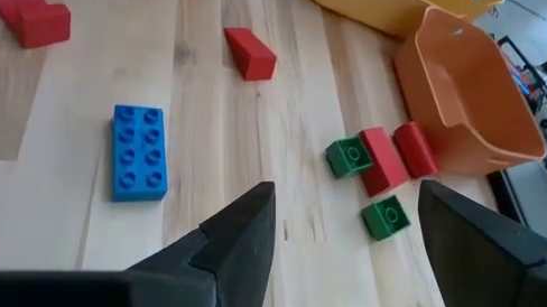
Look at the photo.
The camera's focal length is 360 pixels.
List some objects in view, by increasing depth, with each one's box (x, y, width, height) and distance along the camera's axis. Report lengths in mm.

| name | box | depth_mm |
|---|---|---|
| blue toy brick | [112, 105, 56, 97] | 235 |
| green toy brick | [361, 196, 49, 45] | 319 |
| red curved block | [224, 28, 53, 53] | 334 |
| green toy brick | [326, 136, 46, 42] | 337 |
| red rectangular block | [359, 127, 50, 69] | 342 |
| red rectangular block | [393, 121, 46, 57] | 399 |
| orange plastic bin | [395, 8, 151, 167] | 539 |

